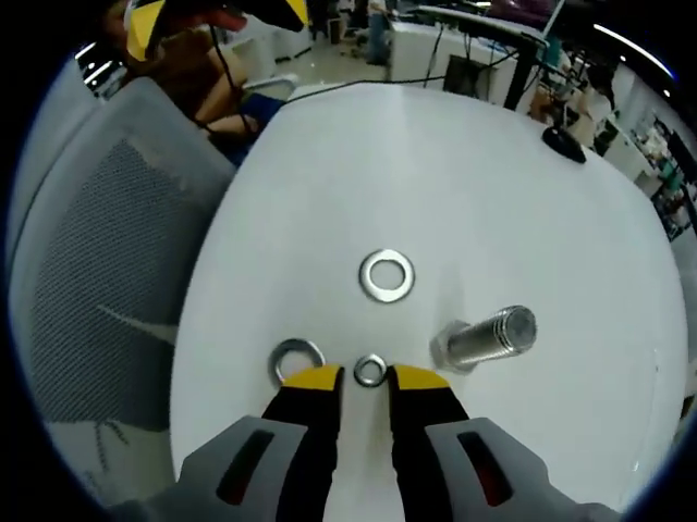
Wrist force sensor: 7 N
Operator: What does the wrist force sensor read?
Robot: 7 N
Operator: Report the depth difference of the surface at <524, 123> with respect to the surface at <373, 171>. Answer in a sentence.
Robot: The gap is 3.0 inches.
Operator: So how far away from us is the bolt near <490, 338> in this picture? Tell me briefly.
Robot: Roughly 2.9 inches.
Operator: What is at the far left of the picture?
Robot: A grey mesh chair
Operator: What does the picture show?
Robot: A gripper with yellow-tipped fingers reaches over a white table holding metal rings and a bolt, with an office-like room behind.
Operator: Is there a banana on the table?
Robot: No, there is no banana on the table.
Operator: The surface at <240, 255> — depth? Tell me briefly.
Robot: Estimated at 6.3 inches.
